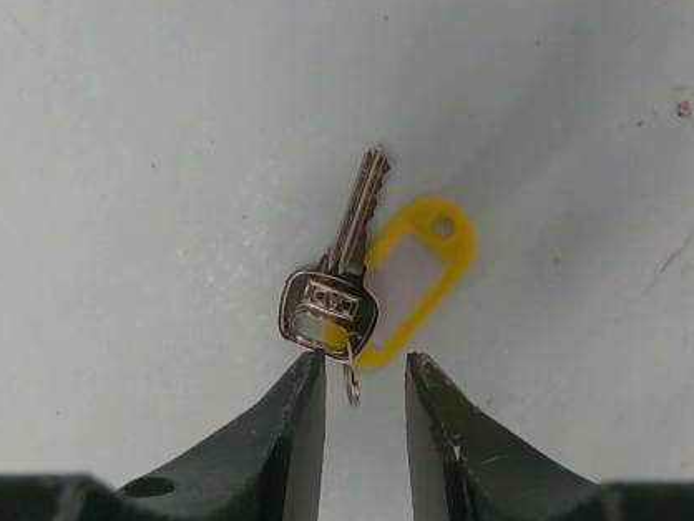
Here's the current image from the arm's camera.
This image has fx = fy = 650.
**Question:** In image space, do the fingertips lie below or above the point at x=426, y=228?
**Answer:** Below.

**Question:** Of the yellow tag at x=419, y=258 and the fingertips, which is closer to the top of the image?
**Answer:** The yellow tag at x=419, y=258.

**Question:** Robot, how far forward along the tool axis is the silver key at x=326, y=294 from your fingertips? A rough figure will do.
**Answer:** About 2 centimetres.

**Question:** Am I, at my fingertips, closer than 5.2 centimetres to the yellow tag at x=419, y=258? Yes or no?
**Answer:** Yes.

